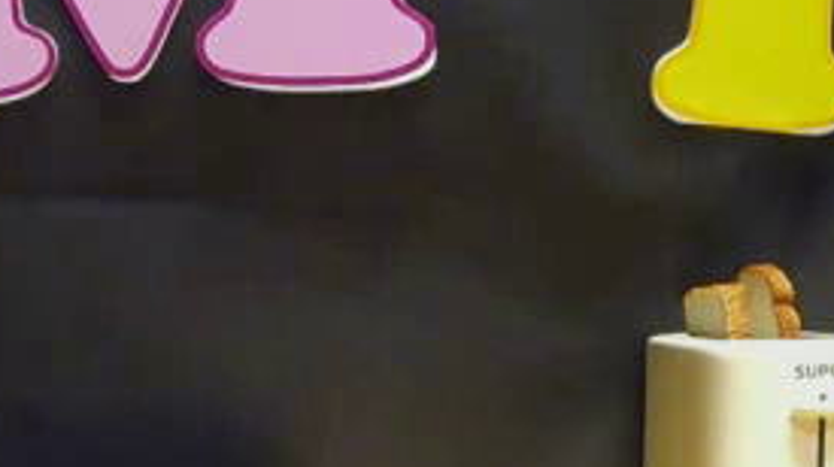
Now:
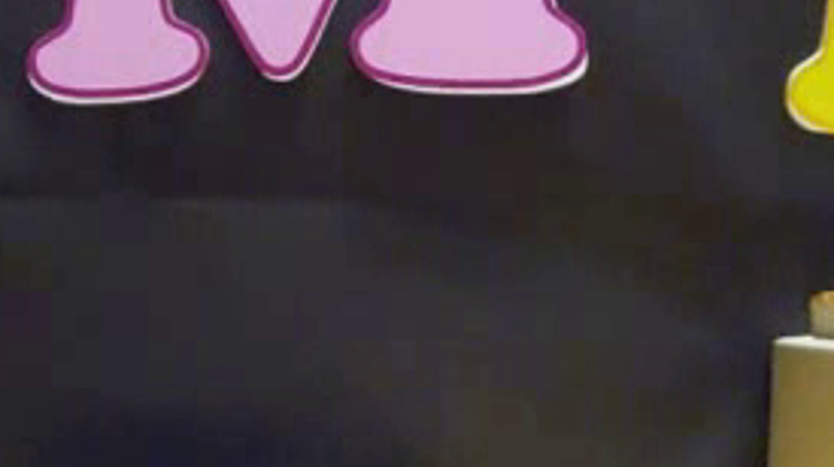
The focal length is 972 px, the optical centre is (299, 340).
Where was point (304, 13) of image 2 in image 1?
[150, 15]
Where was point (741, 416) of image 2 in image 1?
[617, 416]
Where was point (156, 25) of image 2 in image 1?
[7, 30]
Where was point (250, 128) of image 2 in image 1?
[107, 130]
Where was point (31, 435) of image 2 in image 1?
out of view
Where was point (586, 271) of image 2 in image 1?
[439, 268]
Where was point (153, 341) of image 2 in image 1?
[11, 340]
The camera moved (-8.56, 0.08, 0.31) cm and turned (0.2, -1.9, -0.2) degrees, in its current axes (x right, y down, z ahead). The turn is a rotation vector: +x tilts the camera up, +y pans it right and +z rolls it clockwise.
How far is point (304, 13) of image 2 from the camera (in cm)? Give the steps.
In image 1: (150, 15)
Lens distortion: too large to triangulate
Depth ≈ 64.6 cm
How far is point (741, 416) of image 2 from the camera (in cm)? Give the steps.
In image 1: (617, 416)
Lens distortion: too large to triangulate
Depth ≈ 70.4 cm
